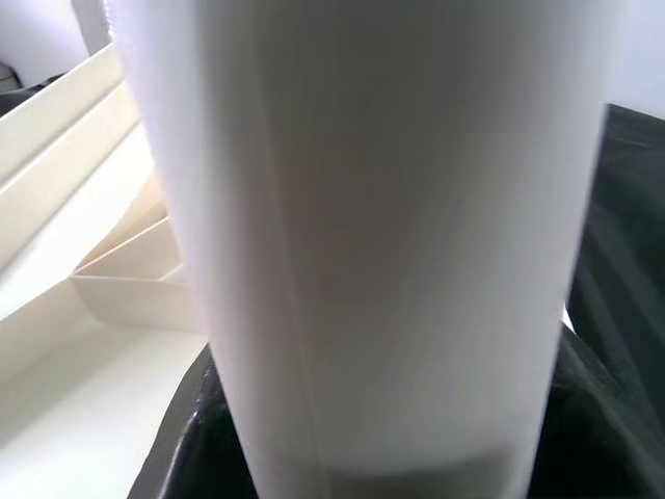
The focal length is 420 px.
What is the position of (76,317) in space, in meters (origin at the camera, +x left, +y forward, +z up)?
(0.131, 0.214, -0.037)

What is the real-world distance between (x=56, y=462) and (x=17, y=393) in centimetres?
4.2

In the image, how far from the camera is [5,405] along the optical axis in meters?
0.178

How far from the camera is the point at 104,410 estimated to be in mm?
182

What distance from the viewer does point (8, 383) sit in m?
0.187

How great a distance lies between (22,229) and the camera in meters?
0.247

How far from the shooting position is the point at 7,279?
22.3 centimetres

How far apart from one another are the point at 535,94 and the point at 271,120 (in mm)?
29

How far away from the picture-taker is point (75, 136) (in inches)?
11.92

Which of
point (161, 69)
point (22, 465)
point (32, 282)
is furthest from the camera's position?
point (32, 282)

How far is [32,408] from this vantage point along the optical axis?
0.587 ft

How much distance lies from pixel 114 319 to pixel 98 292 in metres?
0.017

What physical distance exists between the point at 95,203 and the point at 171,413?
25.3cm

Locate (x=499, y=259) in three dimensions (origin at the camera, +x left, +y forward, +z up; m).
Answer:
(-0.020, 0.051, -0.002)

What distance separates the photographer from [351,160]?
44 millimetres

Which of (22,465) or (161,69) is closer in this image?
(161,69)

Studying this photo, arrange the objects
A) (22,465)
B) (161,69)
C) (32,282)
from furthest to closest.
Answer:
1. (32,282)
2. (22,465)
3. (161,69)

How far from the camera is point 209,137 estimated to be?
0.151ft

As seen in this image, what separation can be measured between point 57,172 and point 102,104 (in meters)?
0.083

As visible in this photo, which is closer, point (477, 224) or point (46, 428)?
point (477, 224)

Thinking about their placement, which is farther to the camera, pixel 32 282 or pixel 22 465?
pixel 32 282

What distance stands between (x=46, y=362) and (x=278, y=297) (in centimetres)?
20.2

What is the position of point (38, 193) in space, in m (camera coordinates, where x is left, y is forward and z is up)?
(0.186, 0.264, 0.032)
